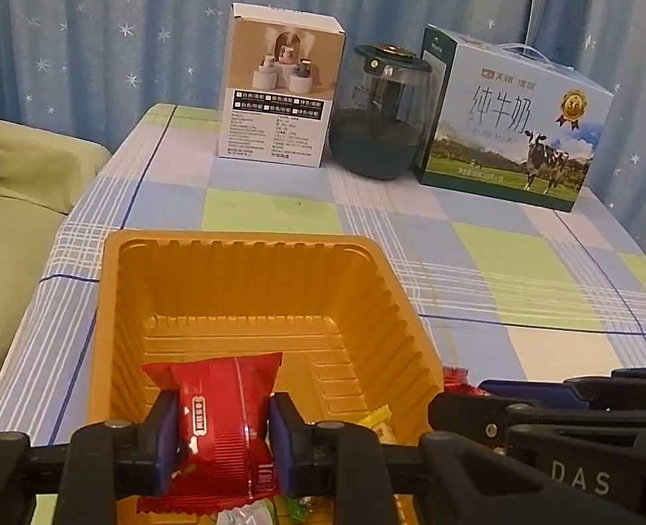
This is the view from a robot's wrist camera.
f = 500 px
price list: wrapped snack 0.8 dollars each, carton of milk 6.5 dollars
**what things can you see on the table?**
a plastic tray, wrapped packets, two boxes and a dark glass jug

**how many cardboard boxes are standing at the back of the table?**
there are two cardboard boxes.

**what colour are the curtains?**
the curtains are blue.

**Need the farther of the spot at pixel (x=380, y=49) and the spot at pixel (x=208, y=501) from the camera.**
The spot at pixel (x=380, y=49).

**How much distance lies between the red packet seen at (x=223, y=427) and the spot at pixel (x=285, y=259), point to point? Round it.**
25 centimetres.

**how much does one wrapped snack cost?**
0.8 dollars

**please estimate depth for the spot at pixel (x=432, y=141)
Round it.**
63 centimetres.

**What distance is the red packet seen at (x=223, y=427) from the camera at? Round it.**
13 centimetres.

